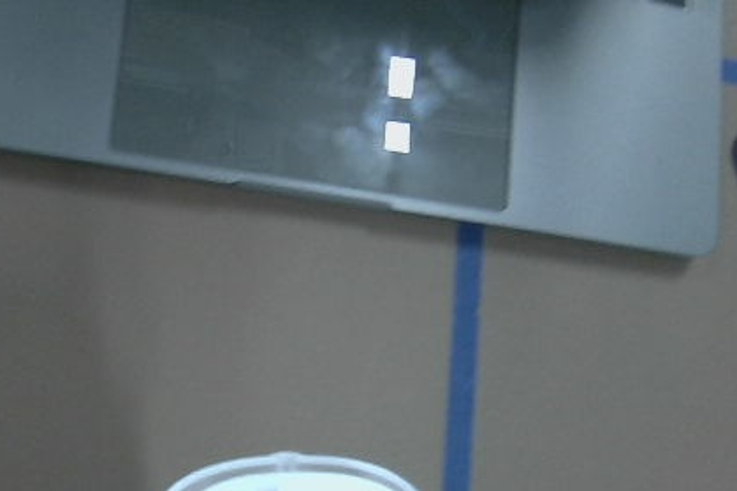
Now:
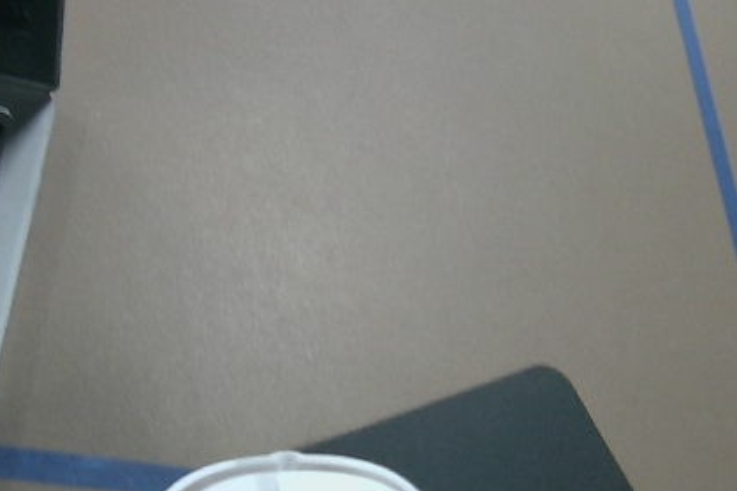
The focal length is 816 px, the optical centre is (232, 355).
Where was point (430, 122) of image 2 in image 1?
out of view
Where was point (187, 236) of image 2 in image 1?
out of view
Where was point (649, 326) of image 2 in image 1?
out of view
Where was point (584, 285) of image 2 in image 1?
out of view
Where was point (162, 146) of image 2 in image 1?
out of view
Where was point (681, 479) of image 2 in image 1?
out of view
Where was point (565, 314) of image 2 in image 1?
out of view
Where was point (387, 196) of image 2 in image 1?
out of view
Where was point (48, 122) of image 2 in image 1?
out of view
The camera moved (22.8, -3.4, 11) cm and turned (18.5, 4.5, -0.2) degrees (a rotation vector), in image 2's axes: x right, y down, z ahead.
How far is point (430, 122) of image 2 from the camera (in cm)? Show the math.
Same point in image 1: out of view, so can't triangulate
Estimated depth ≈ 33.5 cm
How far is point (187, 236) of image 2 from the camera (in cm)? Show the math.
Same point in image 1: out of view, so can't triangulate
Estimated depth ≈ 28.2 cm
